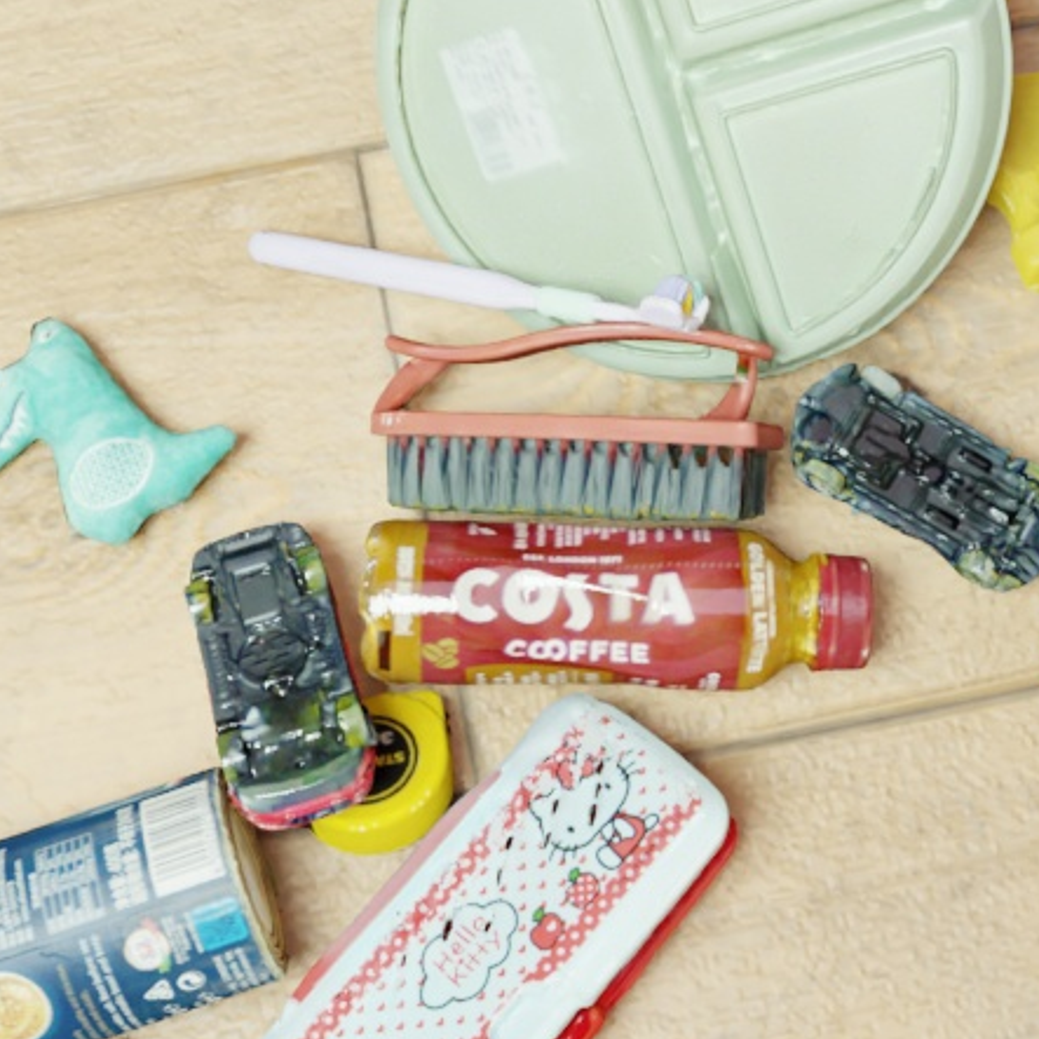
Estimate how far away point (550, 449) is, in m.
0.727
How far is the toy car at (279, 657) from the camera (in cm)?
73.2
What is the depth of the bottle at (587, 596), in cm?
75.0
